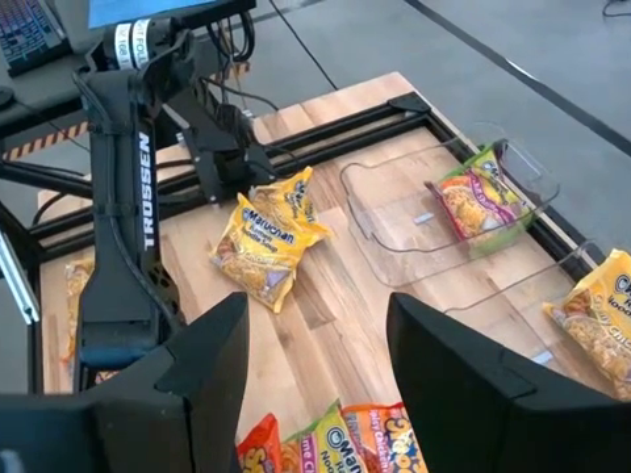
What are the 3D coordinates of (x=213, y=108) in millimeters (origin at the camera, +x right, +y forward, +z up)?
(-133, 543, 167)

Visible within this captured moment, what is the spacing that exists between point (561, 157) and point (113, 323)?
1.953m

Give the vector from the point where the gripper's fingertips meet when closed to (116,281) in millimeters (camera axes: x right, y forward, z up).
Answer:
(-151, 197, -15)

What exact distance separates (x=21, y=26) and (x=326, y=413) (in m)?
1.215

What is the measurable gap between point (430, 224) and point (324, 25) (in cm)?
230.6

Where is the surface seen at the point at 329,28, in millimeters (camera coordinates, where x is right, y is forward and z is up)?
(78, 2572, 1259)

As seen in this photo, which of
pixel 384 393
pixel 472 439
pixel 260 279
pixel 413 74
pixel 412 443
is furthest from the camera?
pixel 413 74

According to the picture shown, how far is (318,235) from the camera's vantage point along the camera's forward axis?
0.625m

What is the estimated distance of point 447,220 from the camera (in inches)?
26.48

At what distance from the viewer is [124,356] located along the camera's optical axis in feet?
1.001

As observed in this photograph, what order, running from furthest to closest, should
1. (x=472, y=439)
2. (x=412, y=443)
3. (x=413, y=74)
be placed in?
(x=413, y=74)
(x=412, y=443)
(x=472, y=439)

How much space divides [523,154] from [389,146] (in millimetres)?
222

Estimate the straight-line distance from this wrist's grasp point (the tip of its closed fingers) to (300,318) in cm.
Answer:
49.0

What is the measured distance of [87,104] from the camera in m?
0.311

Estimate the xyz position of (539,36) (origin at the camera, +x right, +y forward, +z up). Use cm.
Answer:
(119.0, 235.5, 107.2)

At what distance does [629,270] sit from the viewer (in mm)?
493

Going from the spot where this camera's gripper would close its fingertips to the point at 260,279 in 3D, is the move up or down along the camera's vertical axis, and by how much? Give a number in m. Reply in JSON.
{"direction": "down", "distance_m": 0.041}

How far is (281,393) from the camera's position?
1.733ft

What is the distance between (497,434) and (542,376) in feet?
0.038

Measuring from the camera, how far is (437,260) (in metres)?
0.637

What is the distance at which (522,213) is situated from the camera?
0.617m

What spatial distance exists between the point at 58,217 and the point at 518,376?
79.2 cm

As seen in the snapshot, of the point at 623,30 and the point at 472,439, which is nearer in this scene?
the point at 472,439

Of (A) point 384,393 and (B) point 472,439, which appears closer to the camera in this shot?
(B) point 472,439

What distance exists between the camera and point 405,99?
0.832m

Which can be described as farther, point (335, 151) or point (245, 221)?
point (335, 151)

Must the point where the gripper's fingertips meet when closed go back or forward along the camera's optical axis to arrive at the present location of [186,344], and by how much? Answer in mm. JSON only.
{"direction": "back", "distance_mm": 37}
